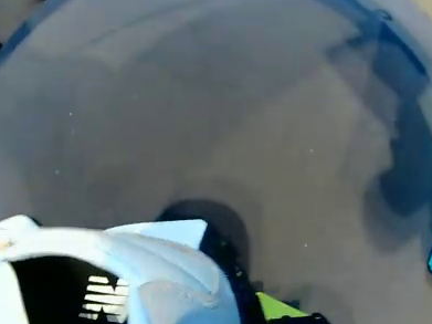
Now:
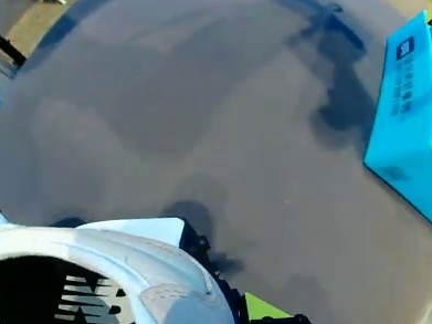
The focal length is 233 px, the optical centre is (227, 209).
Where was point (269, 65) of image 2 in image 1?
[296, 91]
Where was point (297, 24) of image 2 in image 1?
[341, 30]
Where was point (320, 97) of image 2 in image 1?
[381, 153]
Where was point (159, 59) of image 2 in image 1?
[107, 78]
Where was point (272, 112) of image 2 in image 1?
[299, 186]
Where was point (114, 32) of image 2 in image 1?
[62, 40]
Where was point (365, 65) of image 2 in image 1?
[431, 101]
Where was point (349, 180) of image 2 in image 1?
[404, 297]
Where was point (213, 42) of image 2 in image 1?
[200, 47]
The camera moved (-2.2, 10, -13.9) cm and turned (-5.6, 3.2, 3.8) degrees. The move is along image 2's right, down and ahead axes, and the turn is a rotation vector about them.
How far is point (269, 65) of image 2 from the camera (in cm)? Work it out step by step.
Same point in image 1: (296, 91)
Lens distortion: too large to triangulate
Depth by eye ≈ 30.1 cm
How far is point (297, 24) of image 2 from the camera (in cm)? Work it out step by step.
Same point in image 1: (341, 30)
Lens distortion: too large to triangulate
Depth by eye ≈ 30.7 cm
